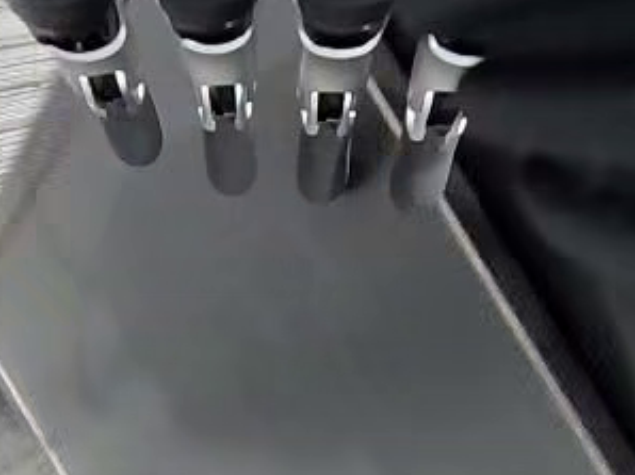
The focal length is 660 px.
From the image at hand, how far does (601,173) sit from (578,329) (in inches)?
4.77

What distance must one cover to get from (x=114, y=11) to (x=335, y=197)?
0.098m

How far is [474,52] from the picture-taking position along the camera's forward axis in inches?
2.82

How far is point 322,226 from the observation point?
21.6cm

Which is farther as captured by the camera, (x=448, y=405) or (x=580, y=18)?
(x=448, y=405)

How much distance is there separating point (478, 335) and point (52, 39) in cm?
13.6

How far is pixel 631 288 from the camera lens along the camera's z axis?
71mm

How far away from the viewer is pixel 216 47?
5.36 inches

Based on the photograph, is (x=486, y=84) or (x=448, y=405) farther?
(x=448, y=405)

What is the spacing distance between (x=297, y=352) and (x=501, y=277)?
9.0 cm

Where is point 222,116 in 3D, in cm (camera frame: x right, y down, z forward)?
(-2.3, -2.9, 16.3)

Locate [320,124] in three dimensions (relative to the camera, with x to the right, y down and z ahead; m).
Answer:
(0.001, -0.027, 0.161)

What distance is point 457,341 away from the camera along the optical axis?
0.200 m

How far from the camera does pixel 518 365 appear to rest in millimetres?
190

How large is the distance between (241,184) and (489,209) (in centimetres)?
6.8

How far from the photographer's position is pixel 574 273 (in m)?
0.172

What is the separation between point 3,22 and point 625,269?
2.796 ft

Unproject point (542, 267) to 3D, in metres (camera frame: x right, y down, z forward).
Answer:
(0.058, 0.008, 0.177)

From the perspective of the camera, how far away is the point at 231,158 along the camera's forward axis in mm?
178

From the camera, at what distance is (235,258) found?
0.249m
